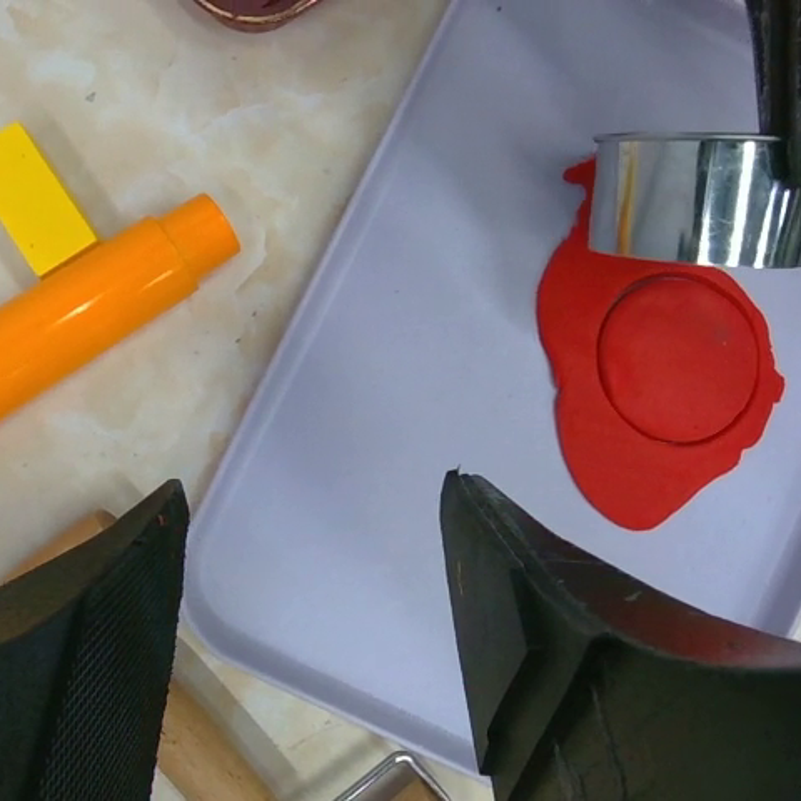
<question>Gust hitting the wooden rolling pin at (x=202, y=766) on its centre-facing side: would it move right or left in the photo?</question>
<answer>Left.</answer>
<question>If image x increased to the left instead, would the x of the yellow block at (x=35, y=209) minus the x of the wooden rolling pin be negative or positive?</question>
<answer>Positive.</answer>
